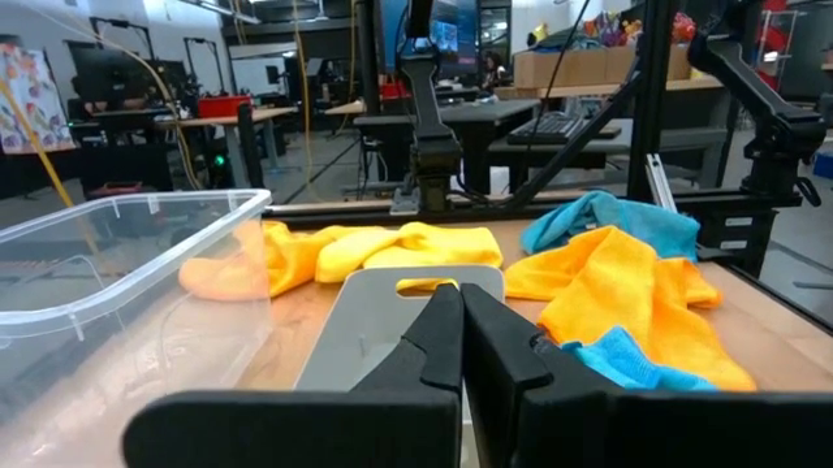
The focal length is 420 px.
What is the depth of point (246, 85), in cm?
527.0
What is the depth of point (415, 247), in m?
0.528
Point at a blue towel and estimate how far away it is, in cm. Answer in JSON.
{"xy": [667, 229], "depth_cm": 55.7}
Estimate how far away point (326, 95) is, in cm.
547.0
